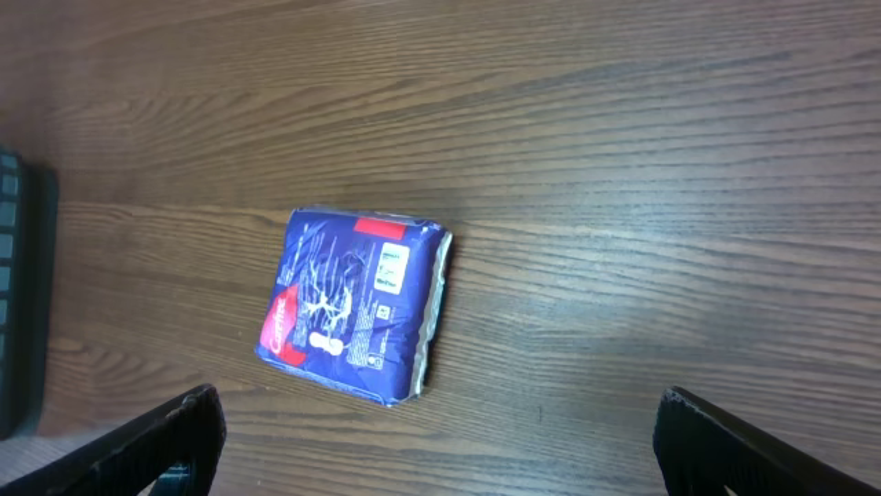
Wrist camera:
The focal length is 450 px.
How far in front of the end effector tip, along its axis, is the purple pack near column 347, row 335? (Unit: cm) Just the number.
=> 18.0
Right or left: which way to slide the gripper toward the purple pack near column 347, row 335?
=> left
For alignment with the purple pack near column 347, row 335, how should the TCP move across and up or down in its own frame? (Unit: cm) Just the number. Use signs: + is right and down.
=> (-6.2, 11.1)
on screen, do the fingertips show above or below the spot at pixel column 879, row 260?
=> below
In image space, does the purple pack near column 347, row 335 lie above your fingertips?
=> yes
